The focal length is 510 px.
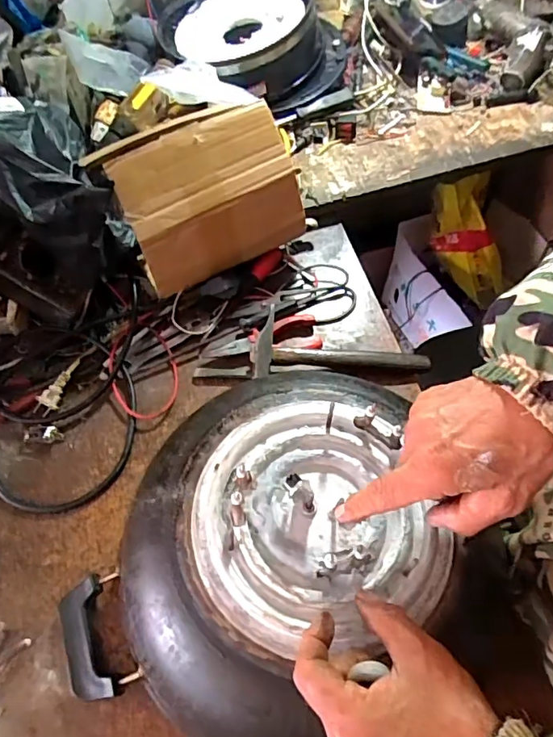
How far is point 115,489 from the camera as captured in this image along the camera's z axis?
54.3 cm

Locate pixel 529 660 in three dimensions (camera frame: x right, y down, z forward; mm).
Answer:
(229, 266, 476)

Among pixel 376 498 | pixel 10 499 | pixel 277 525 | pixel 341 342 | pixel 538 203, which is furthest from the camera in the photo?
pixel 538 203

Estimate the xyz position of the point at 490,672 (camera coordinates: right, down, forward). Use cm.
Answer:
(19.5, 27.9, 47.8)

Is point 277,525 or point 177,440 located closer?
point 277,525

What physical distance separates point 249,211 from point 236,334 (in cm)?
14.7

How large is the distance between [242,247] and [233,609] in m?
0.41

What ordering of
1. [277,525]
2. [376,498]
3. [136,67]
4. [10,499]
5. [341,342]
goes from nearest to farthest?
[376,498] → [277,525] → [10,499] → [341,342] → [136,67]

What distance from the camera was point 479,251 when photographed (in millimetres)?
1274

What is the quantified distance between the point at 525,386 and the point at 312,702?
0.22 m

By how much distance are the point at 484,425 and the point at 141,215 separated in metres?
0.42

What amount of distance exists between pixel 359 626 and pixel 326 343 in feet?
1.15

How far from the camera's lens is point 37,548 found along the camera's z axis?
0.52 m

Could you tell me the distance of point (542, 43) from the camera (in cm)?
81.3

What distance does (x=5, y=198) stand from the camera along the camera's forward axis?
0.51 meters

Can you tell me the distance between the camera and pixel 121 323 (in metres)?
0.64

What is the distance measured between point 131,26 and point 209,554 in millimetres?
931

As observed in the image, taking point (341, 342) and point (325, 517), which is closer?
point (325, 517)

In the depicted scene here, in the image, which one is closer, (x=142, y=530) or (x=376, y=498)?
(x=376, y=498)

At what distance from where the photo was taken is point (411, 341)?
1.50 m

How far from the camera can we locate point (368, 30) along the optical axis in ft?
2.91

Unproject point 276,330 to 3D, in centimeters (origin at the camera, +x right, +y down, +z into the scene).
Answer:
(-0.2, -4.7, 63.6)

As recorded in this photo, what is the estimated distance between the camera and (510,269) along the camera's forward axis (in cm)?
142.1
